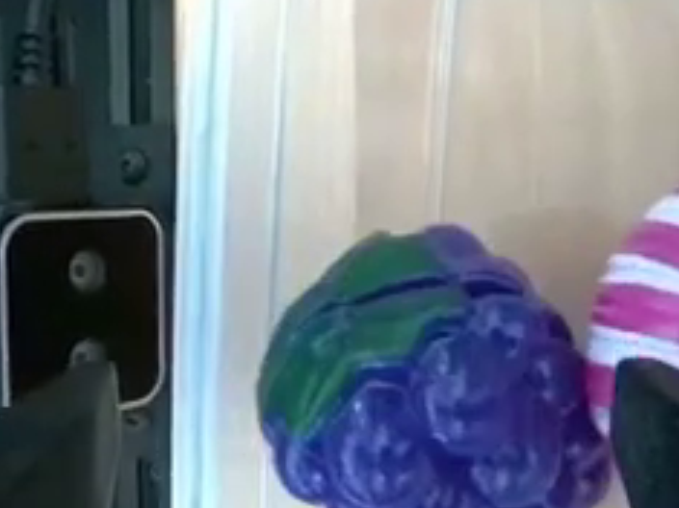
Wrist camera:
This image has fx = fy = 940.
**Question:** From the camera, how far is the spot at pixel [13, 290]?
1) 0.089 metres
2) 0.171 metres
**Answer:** 2

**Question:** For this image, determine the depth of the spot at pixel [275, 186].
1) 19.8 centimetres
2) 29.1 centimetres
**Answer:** 1

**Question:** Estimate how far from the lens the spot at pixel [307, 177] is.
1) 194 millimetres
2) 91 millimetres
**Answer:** 1

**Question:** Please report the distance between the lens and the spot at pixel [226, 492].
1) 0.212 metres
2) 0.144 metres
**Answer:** 1

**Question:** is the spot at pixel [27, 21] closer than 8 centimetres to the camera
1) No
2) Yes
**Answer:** 1

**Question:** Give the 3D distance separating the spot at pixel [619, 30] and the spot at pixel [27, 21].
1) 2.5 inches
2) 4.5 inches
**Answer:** 2

